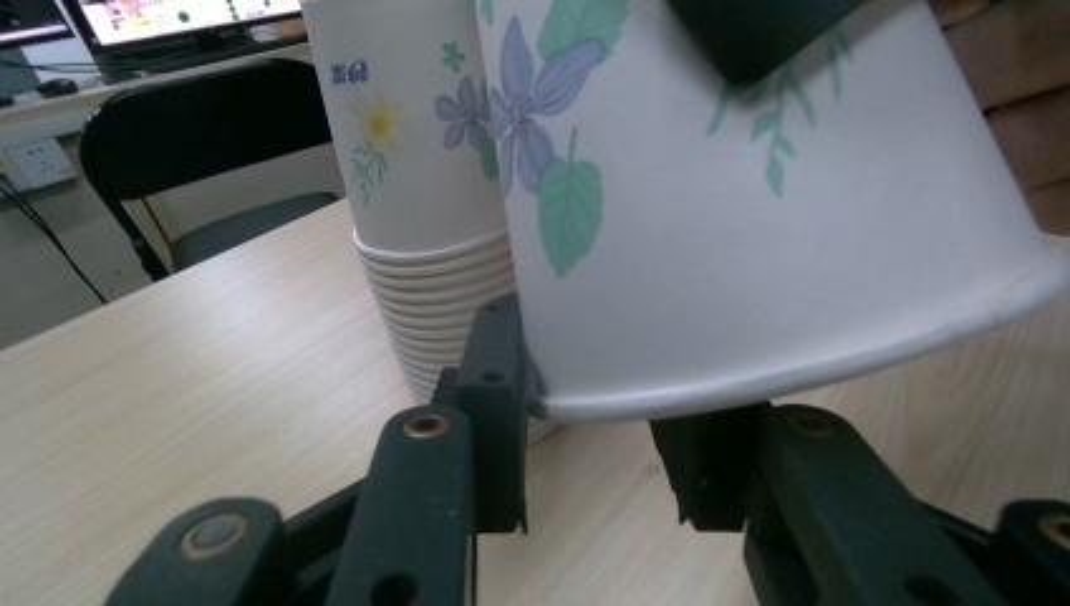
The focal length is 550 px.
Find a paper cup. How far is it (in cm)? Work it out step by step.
Location: (773, 233)
Opposite edges: (508, 220), (994, 148)
Apparent size = sqrt((994 - 508)^2 + (220 - 148)^2) = 491 px
Physical size: about 7.2 cm
Depth = focal length * physical size / apparent size = 550 * 7.2 / 491 = 8.1 cm
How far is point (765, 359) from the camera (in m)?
0.063
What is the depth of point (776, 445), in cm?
7.0
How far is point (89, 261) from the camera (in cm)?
122.2
